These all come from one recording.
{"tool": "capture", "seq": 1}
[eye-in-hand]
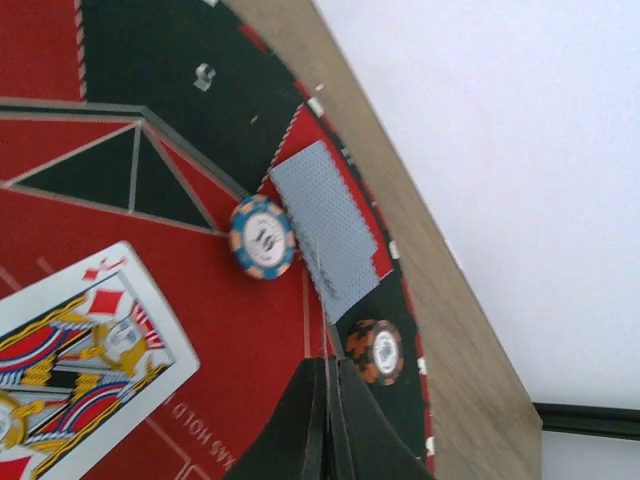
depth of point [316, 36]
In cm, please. 29.6
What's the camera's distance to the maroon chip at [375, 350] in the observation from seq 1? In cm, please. 23.9
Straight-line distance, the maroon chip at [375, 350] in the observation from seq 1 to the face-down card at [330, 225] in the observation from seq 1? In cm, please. 8.1
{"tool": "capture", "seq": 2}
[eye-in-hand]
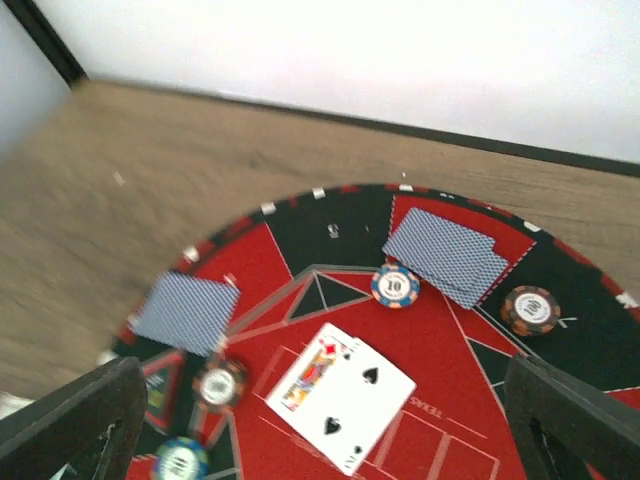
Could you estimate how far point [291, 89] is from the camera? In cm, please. 51.4
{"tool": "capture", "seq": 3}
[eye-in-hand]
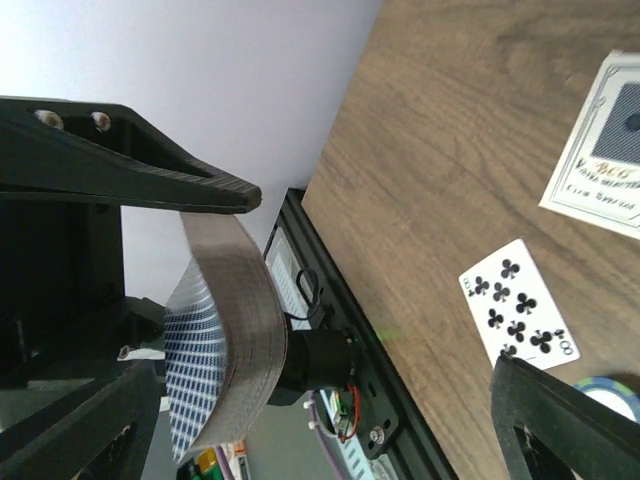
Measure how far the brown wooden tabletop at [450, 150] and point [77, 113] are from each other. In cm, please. 29.1
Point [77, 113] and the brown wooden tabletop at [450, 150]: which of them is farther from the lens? brown wooden tabletop at [450, 150]
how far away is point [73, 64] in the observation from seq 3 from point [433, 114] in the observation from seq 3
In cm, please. 40.3
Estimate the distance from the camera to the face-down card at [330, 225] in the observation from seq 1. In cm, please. 23.9
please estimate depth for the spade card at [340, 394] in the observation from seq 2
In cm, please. 31.0
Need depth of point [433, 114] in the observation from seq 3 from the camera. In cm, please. 36.2
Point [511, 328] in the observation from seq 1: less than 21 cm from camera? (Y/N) N
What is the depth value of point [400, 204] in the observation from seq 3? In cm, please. 39.1
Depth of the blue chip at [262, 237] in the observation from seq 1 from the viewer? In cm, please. 19.5
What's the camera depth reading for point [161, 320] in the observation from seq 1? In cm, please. 15.5
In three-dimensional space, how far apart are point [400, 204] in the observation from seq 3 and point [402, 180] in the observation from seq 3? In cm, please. 2.4
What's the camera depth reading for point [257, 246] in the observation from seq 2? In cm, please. 40.4
